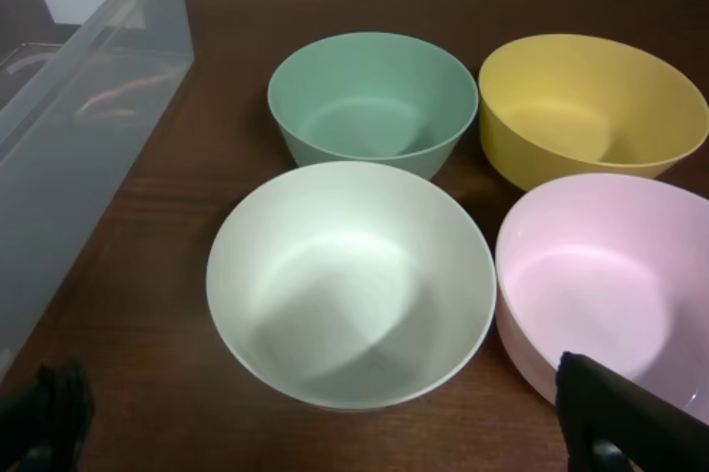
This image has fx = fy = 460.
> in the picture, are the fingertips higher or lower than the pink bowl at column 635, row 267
lower
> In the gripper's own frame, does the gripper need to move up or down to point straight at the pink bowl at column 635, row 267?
down
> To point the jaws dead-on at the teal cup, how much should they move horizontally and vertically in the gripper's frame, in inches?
right: 1.6 inches, up: 0.5 inches
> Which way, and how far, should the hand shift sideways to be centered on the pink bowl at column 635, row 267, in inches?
right: 6.4 inches
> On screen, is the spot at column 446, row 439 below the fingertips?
yes
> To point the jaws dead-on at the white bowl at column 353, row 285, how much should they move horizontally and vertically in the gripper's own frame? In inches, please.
right: 0.8 inches, down: 2.5 inches
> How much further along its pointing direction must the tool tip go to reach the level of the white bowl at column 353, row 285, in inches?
5.2 inches
